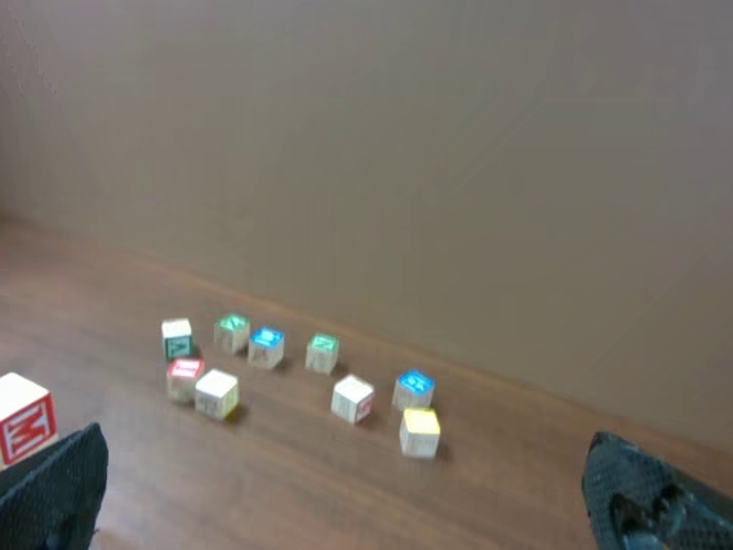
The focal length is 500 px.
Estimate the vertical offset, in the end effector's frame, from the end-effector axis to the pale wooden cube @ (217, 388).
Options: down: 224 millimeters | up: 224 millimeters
down: 224 millimeters
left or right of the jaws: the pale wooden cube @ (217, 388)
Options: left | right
left
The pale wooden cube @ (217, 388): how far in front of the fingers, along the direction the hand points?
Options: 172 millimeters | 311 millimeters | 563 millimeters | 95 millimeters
311 millimeters
